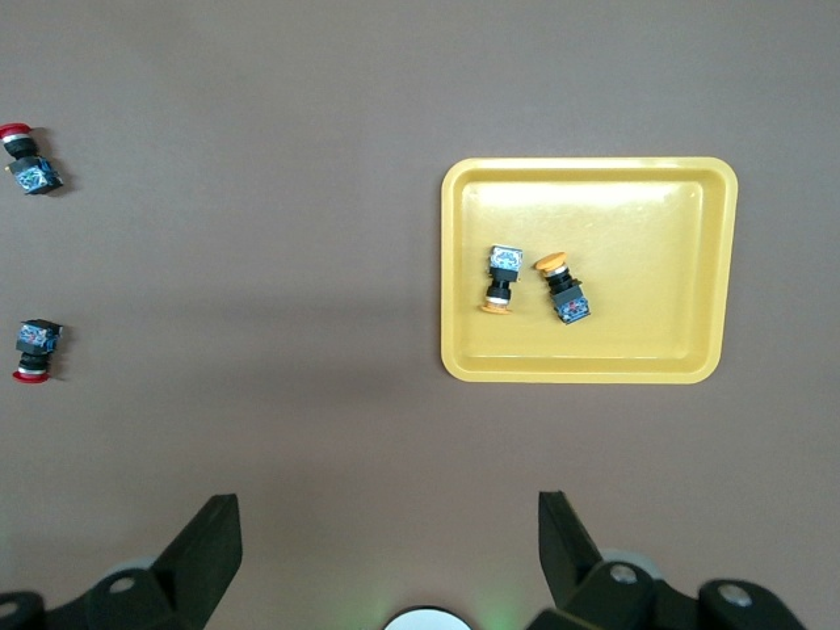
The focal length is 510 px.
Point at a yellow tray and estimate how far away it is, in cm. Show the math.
Pixel: (643, 226)
Opposite edges: (442, 270), (729, 270)
Size in pixels = 729 − 442 = 287 px
Real size ≈ 33.5 cm
Distance from the camera = focal length × real size ÷ size in pixels = 510 × 33.5 ÷ 287 = 59.5 cm
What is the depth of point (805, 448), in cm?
64.4
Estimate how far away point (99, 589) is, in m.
0.103
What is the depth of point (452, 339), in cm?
61.8
